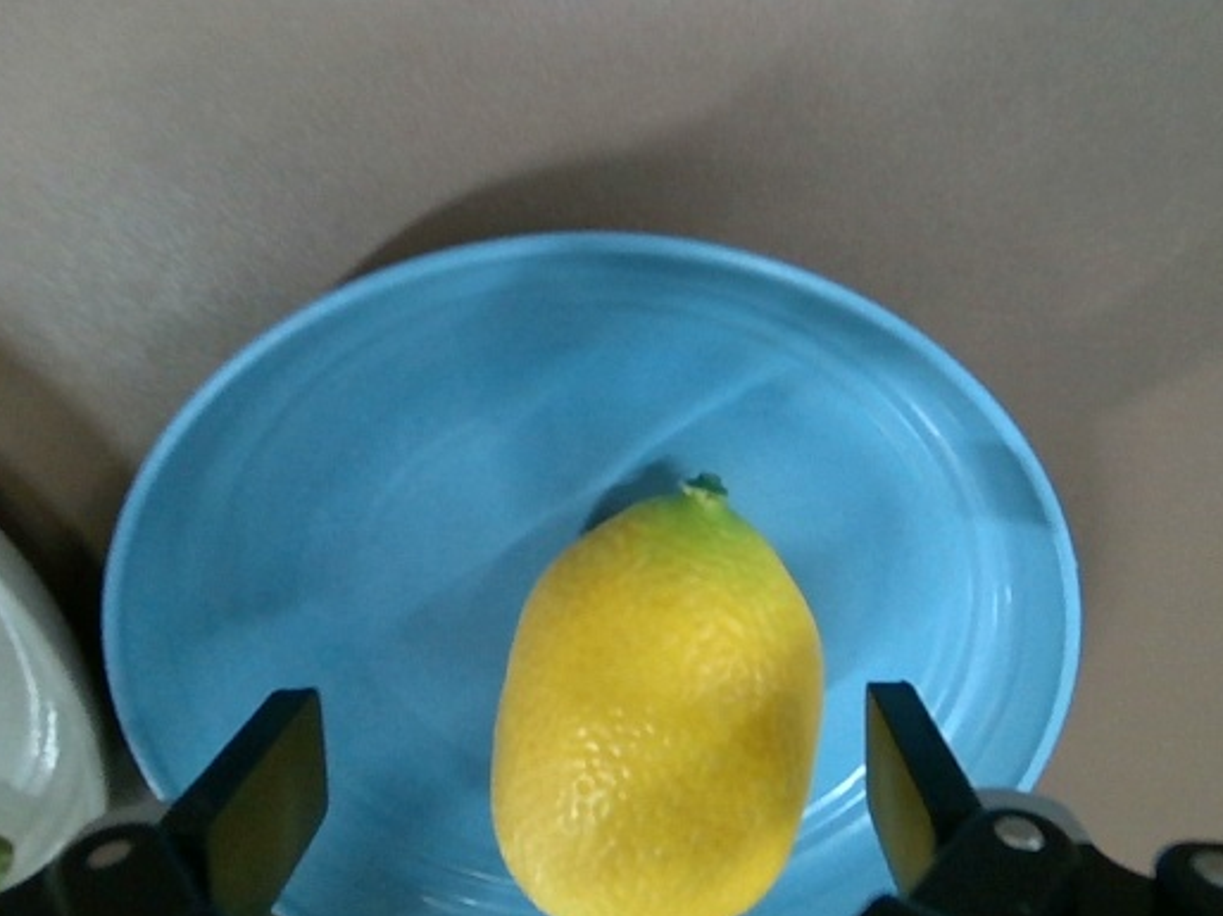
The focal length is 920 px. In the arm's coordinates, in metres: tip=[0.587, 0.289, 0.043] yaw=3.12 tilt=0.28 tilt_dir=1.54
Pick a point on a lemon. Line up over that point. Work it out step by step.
Lemon: pixel (660, 717)
Spot straight below the gripper: (597, 698)
Gap right in the image: about 0.011 m
Gap up in the image: about -0.001 m
Image right, in the arm's axes = (cos(yaw), sin(yaw)) = (cos(3.12), sin(3.12)) = (-1.000, 0.022)
Image up, in the arm's axes = (-sin(yaw), cos(yaw)) = (-0.022, -1.000)
Move = gap right * image right + gap up * image up = 0.011 * (-1.000, 0.022) + (-0.001) * (-0.022, -1.000) = (-0.011, 0.001) m
Target = tip + move = (0.587, 0.289) + (-0.011, 0.001) = (0.576, 0.290) m
Distance to move = sqrt((-0.011)^2 + 0.001^2) = 0.011 m
Lined up before the move (within 0.02 m)? 0.011 < 0.02, so yes
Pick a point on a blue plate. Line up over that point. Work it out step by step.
Blue plate: pixel (389, 477)
Spot straight below the gripper: (597, 698)
Gap right in the image: about -0.046 m
Gap up in the image: about 0.020 m
Image right, in the arm's axes = (cos(yaw), sin(yaw)) = (cos(3.12), sin(3.12)) = (-1.000, 0.022)
Image up, in the arm's axes = (-sin(yaw), cos(yaw)) = (-0.022, -1.000)
Move = gap right * image right + gap up * image up = -0.046 * (-1.000, 0.022) + 0.020 * (-0.022, -1.000) = (0.046, -0.021) m
Target = tip + move = (0.587, 0.289) + (0.046, -0.021) = (0.633, 0.268) m
Distance to move = sqrt(0.046^2 + (-0.021)^2) = 0.051 m
Lined up before the move (within 0.02 m)? 0.051 >= 0.02, so no
